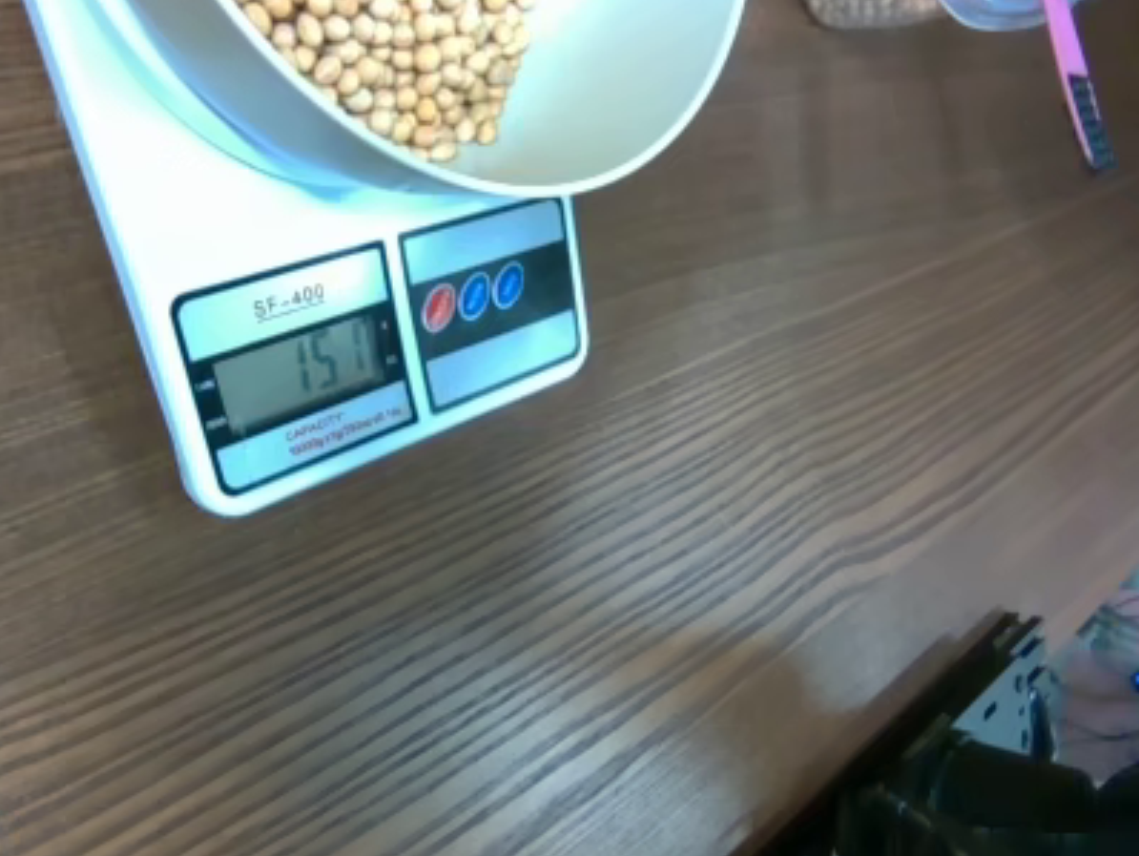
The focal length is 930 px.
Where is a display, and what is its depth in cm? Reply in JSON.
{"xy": [313, 367], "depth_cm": 26.1}
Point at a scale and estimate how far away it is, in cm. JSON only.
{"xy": [353, 310], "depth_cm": 26.5}
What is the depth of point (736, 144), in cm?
38.7
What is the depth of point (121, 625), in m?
0.253
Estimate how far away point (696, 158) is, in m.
0.373
